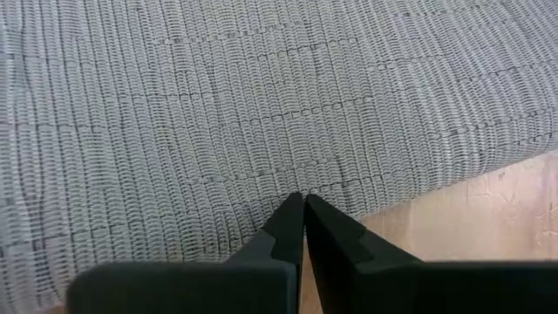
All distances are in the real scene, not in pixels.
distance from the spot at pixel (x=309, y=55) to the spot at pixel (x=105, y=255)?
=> 11.2 cm
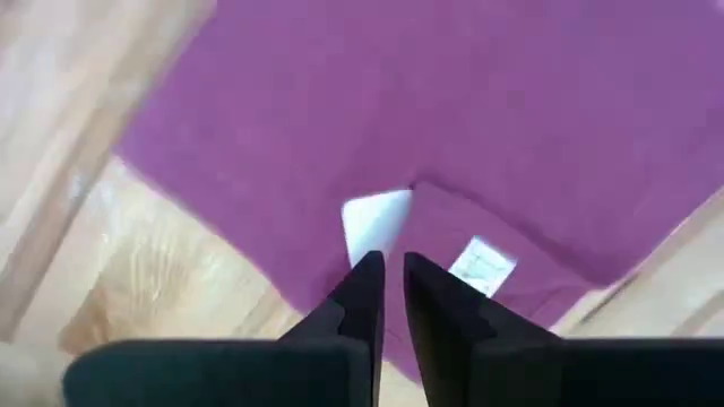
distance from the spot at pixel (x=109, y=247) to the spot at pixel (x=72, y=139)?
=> 6.4 cm
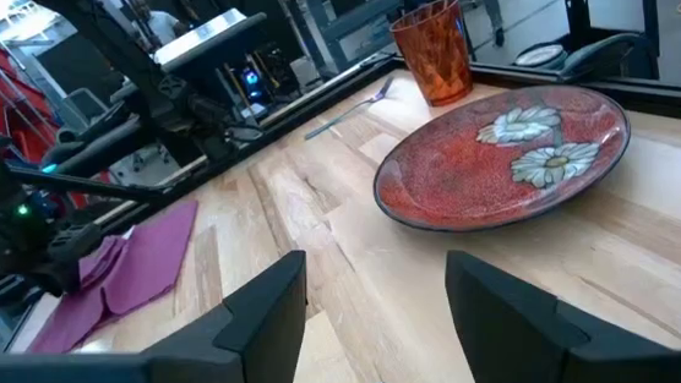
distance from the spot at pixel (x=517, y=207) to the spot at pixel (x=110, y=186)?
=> 68.5 cm
